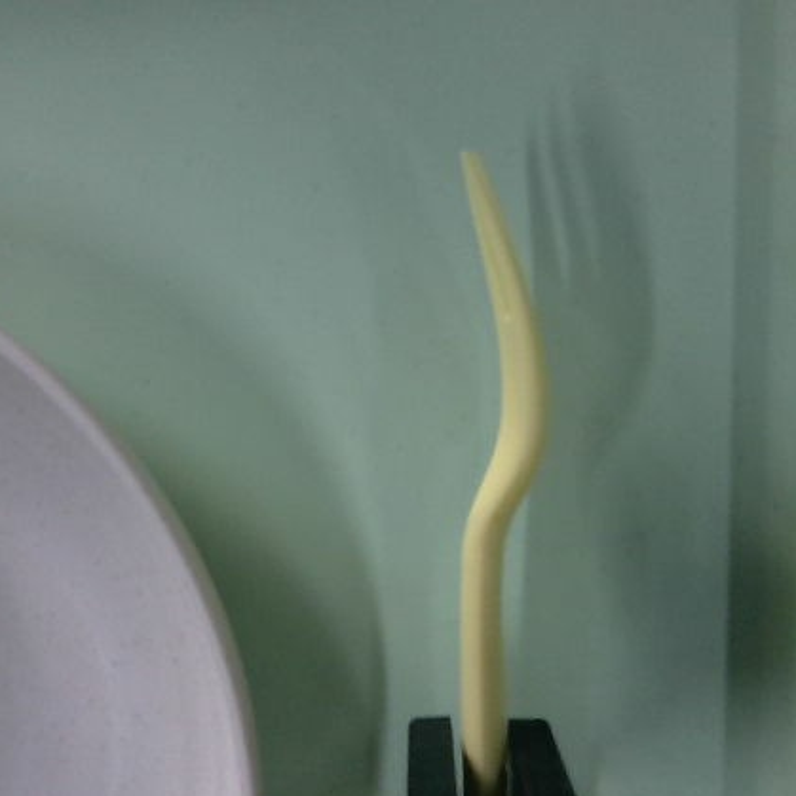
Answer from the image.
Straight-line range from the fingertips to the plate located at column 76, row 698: 8.6 cm.
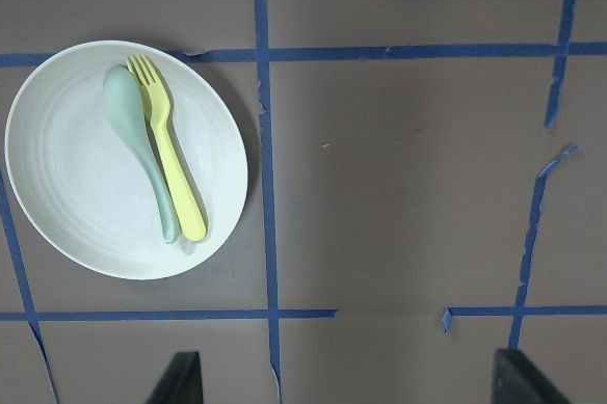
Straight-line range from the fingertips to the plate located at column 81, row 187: 35.9 cm.
